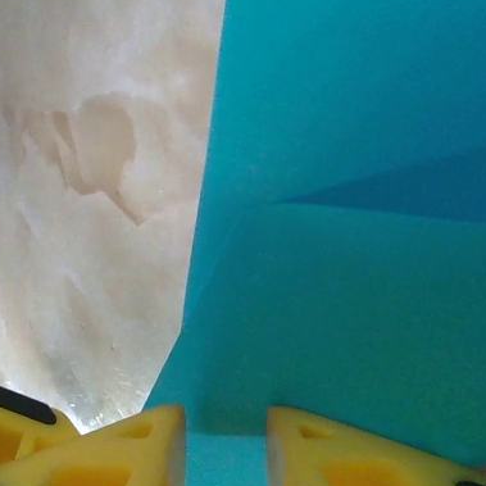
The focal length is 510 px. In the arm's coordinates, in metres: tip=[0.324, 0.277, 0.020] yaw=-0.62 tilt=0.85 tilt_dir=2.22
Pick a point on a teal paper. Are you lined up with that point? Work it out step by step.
Teal paper: pixel (412, 273)
Spot straight below the gripper: (231, 429)
Offset right in the picture: about 0.030 m
Offset up in the picture: about 0.036 m
Picture right, in the arm's axes = (cos(yaw), sin(yaw)) = (cos(-0.62), sin(-0.62)) = (0.814, -0.581)
Picture up, in the arm's axes = (-sin(yaw), cos(yaw)) = (0.581, 0.814)
Move = offset right * picture right + offset up * picture up = 0.030 * (0.814, -0.581) + 0.036 * (0.581, 0.814) = (0.045, 0.012) m
Target = tip + move = (0.324, 0.277) + (0.045, 0.012) = (0.369, 0.289) m
Distance to move = sqrt(0.045^2 + 0.012^2) = 0.047 m
Lined up (within 0.02 m)? 0.047 >= 0.02, so no
